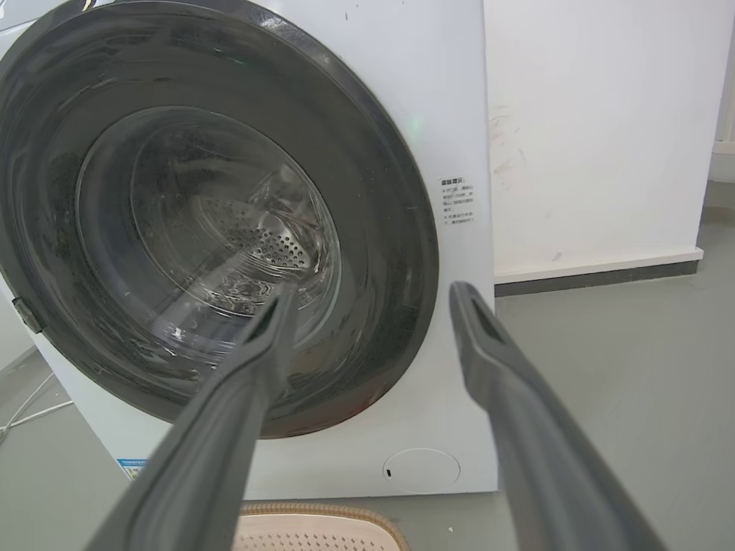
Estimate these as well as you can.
Along the viewing direction, how far away is the surface at <83, 491>? Answer in a sentence. Answer: I'd say 75.6 centimeters.
What's the range from the camera to the surface at <721, 404>? Tell me briefly. Answer: About 65.2 centimeters from the camera.
which one closer to camera, the surface at <704, 428> or the surface at <18, 479>? Answer in a sentence. Answer: The surface at <704, 428> is nearer the lens.
In this photo, does the surface at <427, 38> lie less than 50 centimeters from the point the shot was taken from? Yes or no? Answer: yes
Between the surface at <18, 479> and the surface at <589, 242>, how far is it? Tell me briefly. Answer: 149.0 centimeters
How far apart are the surface at <83, 491> and the surface at <721, 404> in real space, point to point? Answer in a sentence. Answer: That's roughly 124.2 centimeters.
What depth does the camera see the surface at <589, 242> at? Tell me briefly. Answer: Estimated at 99.3 centimeters.
How far off is the surface at <341, 160> from whoever took this picture? Tell me briefly. Answer: Depth: 33.3 centimeters.
